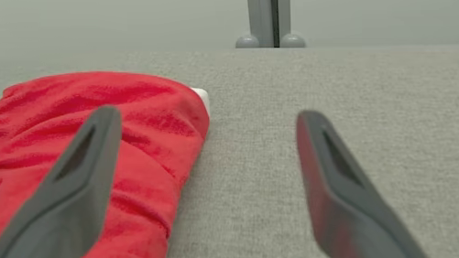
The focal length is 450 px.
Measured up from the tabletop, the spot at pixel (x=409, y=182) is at 0.000 m.
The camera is 0.176 m above the tabletop.
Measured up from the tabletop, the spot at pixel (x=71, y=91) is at 0.054 m.
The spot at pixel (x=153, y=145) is 0.039 m above the tabletop.
